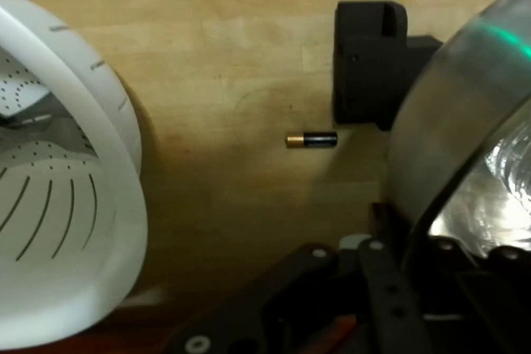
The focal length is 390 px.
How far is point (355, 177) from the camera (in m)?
0.415
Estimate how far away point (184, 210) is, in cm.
42.4
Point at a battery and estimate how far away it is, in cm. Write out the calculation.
Pixel: (313, 139)
Edge pixels: (284, 140), (337, 139)
Apparent size = sqrt((337 - 284)^2 + (140 - 139)^2) = 53 px
True size: about 5.2 cm
Distance from the camera = focal length * true size / apparent size = 390 * 5.2 / 53 = 38.3 cm
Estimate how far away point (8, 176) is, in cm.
36.1
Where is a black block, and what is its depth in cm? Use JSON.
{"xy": [369, 69], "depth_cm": 33.0}
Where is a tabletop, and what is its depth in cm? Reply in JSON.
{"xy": [227, 95], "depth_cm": 35.9}
